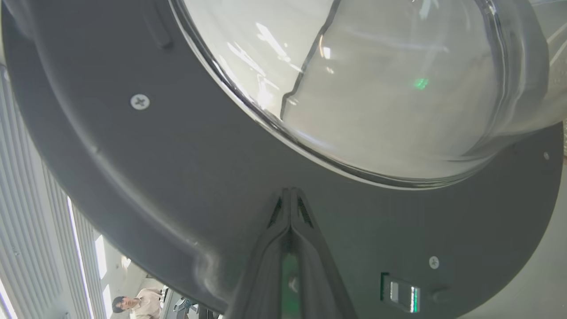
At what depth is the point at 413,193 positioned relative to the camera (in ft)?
0.353

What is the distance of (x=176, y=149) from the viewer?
0.079 m

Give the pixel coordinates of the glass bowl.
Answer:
(376, 88)

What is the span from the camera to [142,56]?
3.20 inches

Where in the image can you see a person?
(141, 303)

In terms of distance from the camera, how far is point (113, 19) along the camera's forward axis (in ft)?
0.263

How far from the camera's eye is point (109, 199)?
0.066 metres

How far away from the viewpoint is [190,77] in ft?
0.287

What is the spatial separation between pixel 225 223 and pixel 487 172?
0.502 feet

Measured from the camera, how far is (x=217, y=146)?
3.29 inches

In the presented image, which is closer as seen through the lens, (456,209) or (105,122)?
(105,122)

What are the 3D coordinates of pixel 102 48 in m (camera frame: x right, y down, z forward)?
(-0.066, -0.041, 0.078)

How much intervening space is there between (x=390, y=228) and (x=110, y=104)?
0.407ft

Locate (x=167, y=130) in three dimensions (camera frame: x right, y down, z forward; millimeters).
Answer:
(-42, -11, 80)

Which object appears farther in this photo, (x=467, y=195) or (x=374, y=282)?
(x=467, y=195)

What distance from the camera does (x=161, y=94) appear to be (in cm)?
8.1

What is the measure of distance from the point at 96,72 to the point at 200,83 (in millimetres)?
36

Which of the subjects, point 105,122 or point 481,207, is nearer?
point 105,122

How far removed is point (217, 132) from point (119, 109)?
0.035 m
